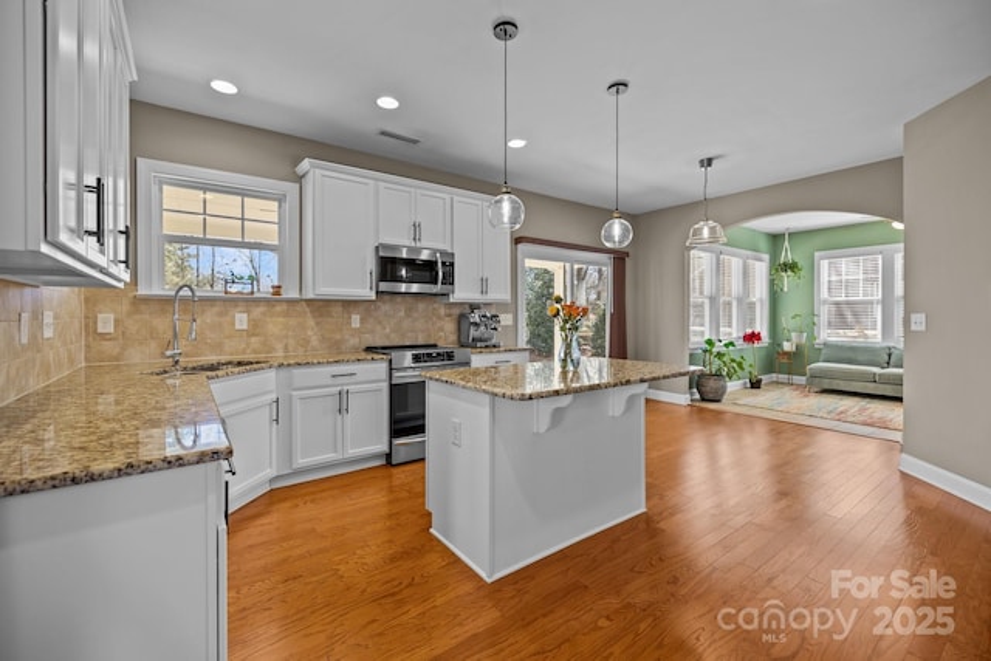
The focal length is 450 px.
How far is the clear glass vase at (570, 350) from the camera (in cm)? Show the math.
Edges: (571, 330), (569, 370)
Physical size ≈ 23.5 cm
Size in pixels = √((571 - 569)² + (370 - 330)²) = 40 px
Distance from the camera = focal length × physical size / size in pixels = 450 × 23.5 / 40 = 264.4 cm
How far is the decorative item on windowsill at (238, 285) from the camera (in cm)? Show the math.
Edges: (223, 284), (254, 284)
Physical size ≈ 24.5 cm
Size in pixels = 254 - 223 = 31 px
Distance from the camera = focal length × physical size / size in pixels = 450 × 24.5 / 31 = 355.6 cm
